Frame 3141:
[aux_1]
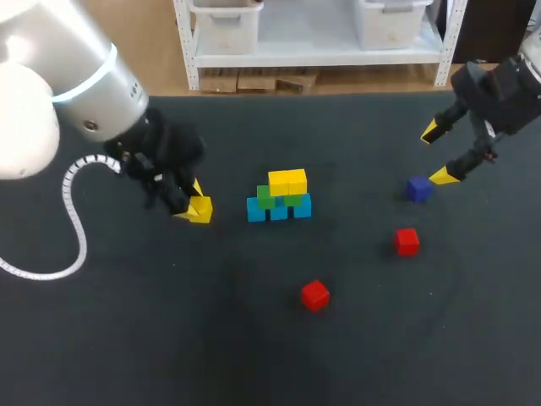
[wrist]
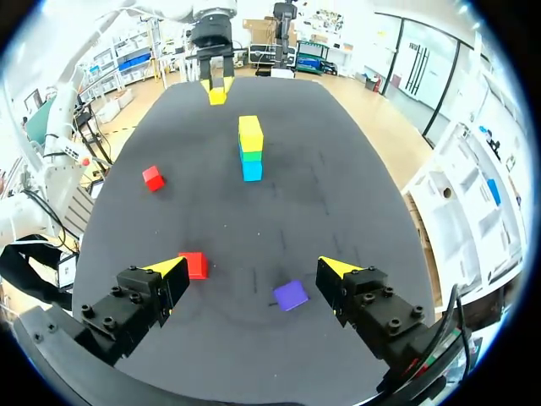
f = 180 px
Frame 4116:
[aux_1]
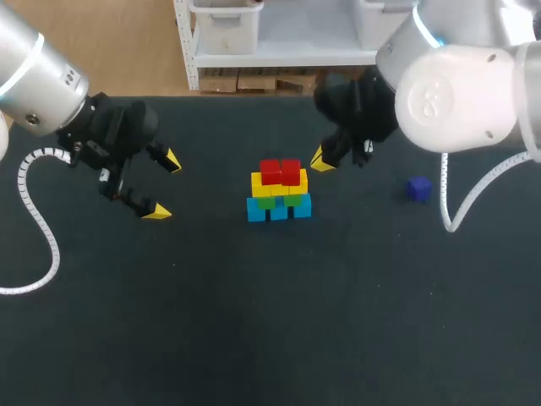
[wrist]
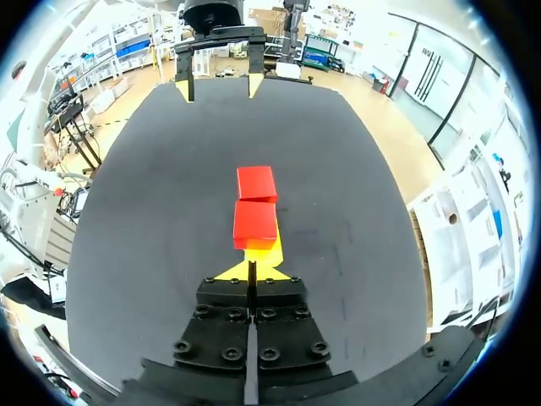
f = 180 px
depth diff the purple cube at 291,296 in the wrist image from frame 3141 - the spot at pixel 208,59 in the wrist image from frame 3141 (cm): -10.9
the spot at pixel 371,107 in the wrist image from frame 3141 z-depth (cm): 239.7
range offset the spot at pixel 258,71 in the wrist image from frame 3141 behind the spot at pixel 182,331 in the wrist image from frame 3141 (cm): 242.9
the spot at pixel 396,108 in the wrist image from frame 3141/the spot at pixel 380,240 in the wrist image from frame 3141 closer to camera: spot at pixel 380,240 in the wrist image from frame 3141
